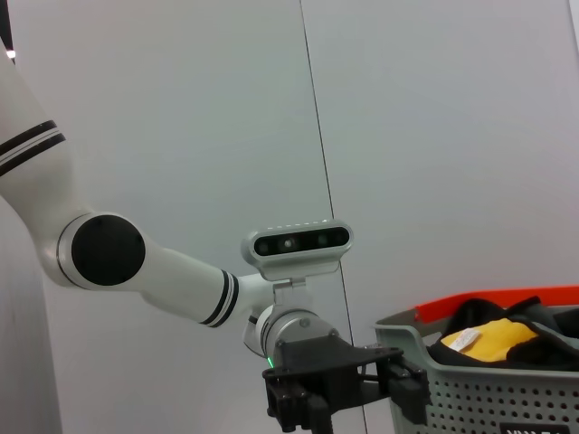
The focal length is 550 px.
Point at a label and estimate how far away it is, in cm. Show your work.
Position in the image: (469, 334)
Endpoints: (455, 349), (475, 329)
Size in the image = √((475 − 455)² + (349 − 329)²) = 28 px
Physical size ≈ 3.0 cm
Depth = focal length × physical size / size in the image = 550 × 3.0 / 28 = 58.9 cm
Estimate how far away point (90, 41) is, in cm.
74.7
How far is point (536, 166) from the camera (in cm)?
79.2
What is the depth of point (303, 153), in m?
0.771
